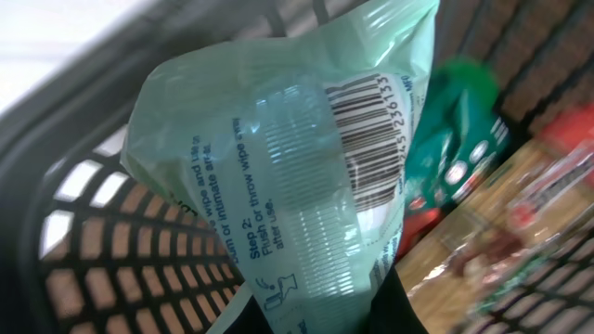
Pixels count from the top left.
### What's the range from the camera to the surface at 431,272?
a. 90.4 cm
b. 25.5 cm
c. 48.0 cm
b.

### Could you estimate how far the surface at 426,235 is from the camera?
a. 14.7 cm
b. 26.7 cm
b.

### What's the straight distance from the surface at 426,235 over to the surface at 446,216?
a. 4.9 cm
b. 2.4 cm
b.

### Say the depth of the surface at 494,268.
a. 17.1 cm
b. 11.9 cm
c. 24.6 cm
c.

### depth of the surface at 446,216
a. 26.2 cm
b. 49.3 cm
a.

